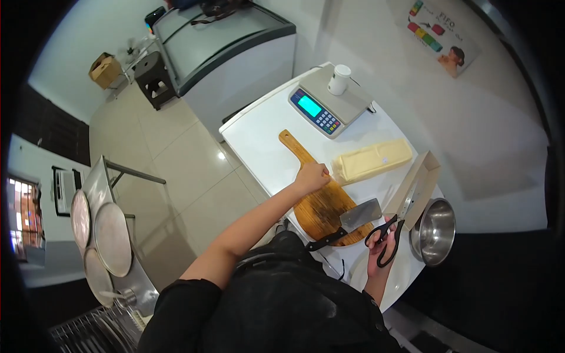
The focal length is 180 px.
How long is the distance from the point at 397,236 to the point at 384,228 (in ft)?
0.135

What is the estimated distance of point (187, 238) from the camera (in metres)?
1.254

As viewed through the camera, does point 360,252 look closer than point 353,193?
Yes

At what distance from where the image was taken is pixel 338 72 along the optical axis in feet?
1.399

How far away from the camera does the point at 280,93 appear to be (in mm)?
579

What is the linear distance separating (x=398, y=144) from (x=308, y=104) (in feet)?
1.078

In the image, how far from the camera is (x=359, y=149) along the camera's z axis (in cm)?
48.9

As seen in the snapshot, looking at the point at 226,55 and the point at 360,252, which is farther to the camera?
the point at 226,55

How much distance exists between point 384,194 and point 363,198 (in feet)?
0.278

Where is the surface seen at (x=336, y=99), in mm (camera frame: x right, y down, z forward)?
(174, -290, 532)

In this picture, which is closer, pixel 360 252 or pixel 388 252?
pixel 388 252

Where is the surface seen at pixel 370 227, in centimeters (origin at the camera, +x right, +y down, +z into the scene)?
(26.9, 12.7, 51.1)

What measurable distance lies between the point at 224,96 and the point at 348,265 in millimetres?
898

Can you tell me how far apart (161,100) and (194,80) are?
3.876 ft

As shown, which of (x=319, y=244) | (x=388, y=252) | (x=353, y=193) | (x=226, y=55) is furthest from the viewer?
(x=226, y=55)

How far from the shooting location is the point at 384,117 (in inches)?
23.02

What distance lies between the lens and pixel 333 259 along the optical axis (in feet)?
1.680

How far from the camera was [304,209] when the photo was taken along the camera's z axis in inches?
20.16

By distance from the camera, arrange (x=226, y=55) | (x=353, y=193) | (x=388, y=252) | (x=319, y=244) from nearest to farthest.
(x=388, y=252), (x=319, y=244), (x=353, y=193), (x=226, y=55)

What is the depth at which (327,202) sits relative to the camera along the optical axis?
0.519 m

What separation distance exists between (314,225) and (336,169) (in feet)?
0.559

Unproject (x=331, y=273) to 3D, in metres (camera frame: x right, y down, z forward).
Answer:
(0.145, 0.268, 0.501)

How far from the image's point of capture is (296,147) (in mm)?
543
